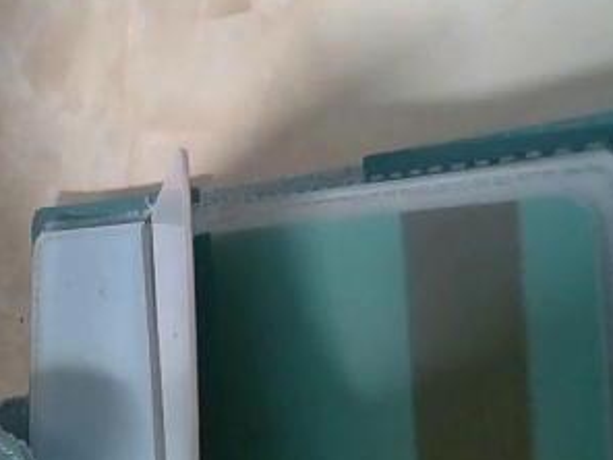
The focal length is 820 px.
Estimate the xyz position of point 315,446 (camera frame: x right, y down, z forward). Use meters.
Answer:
(0.001, 0.026, 0.097)

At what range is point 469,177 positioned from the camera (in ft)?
0.277

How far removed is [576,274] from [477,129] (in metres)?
0.027

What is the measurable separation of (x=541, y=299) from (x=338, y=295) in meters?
0.026

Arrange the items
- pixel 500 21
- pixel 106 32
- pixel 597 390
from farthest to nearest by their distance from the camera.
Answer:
pixel 106 32
pixel 500 21
pixel 597 390

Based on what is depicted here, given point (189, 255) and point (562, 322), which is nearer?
point (562, 322)

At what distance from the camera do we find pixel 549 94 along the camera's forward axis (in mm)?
90

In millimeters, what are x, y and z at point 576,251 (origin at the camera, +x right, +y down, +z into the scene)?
(23, 2, 75)

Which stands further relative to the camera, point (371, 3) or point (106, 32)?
point (106, 32)

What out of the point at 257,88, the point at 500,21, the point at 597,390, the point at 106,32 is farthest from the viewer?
the point at 106,32

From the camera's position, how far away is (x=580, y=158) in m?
0.077

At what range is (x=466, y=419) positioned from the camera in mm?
81

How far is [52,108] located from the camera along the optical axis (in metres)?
0.179

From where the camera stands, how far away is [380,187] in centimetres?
9.3

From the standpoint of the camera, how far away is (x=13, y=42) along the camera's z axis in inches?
7.70

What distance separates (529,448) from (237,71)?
3.01 inches

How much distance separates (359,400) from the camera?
3.63 inches

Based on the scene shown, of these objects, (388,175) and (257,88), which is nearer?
(388,175)

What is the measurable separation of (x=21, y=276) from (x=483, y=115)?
0.131 meters

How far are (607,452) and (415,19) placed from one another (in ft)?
0.185

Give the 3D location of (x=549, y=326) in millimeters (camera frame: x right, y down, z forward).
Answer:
(21, 9, 76)

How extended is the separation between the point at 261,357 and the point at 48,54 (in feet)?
0.357

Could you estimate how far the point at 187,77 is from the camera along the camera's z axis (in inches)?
5.52
